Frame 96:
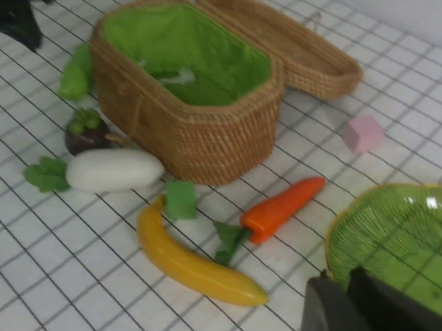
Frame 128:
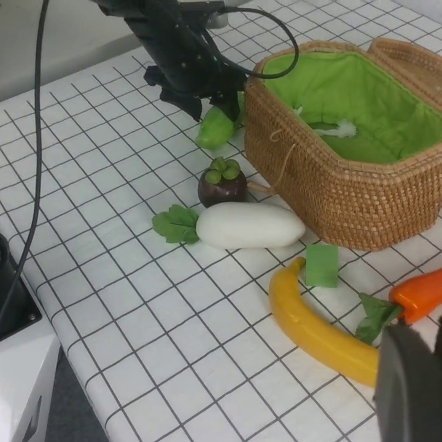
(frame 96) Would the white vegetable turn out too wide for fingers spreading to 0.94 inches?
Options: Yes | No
Yes
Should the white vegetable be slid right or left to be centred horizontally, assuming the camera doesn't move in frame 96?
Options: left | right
right
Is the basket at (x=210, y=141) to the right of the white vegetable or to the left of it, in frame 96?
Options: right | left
right
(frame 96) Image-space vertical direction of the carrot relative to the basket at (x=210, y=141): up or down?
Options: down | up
down
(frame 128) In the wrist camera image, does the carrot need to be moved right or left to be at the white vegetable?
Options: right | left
left
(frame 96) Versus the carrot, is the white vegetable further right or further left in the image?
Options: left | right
left
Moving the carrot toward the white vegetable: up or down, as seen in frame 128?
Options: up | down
up
